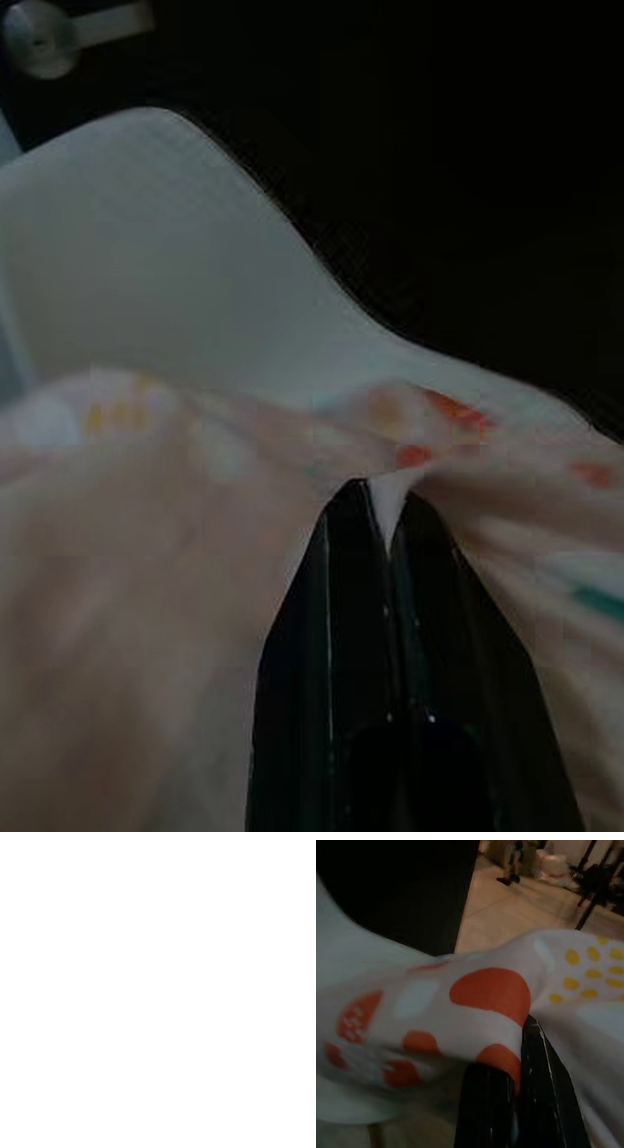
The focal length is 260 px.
Question: I'm trying to figure out how much farther back the point at (538, 974) is than the spotted cloth near (489, 994). Any idea, in inches? Answer in JSON.
Answer: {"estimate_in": 1.4}

Question: The point at (397, 1017) or the point at (593, 1101), which one's closer? Answer in JSON.
Answer: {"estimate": "point at (593, 1101)"}

Question: Estimate the real-world distance between the spotted cloth near (489, 994) and the point at (538, 974). Report lengths in inches. Answer in JSON.
Answer: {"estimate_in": 1.7}

Question: If I'm looking through this camera, how far away is the point at (599, 1078), in inches? Answer in JSON.
Answer: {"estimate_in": 3.2}

Question: Need depth of the point at (511, 968) from the camera. Report lengths in inches. Answer in JSON.
Answer: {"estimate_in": 3.8}

Question: How far is the point at (599, 1078) to the point at (534, 1034), in inches? Answer in JSON.
Answer: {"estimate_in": 1.1}

Question: Depth reading at the point at (506, 991), in inches? Answer in JSON.
Answer: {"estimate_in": 3.3}

